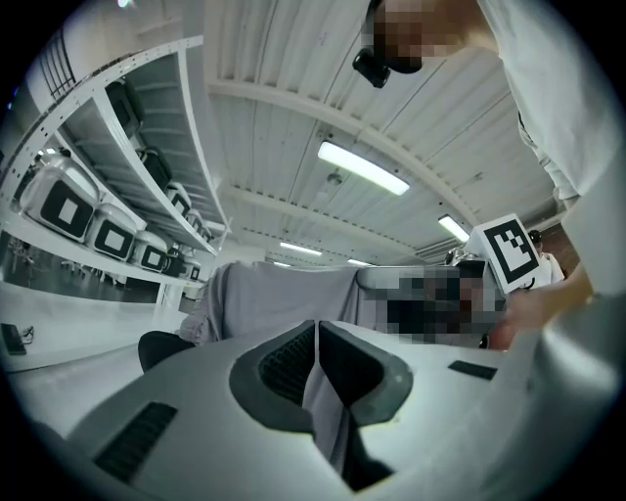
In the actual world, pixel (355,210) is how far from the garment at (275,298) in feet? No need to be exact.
Around 9 feet.
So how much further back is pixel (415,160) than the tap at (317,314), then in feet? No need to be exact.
This image doesn't seem to have a tap in it.
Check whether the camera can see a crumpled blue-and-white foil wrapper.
No
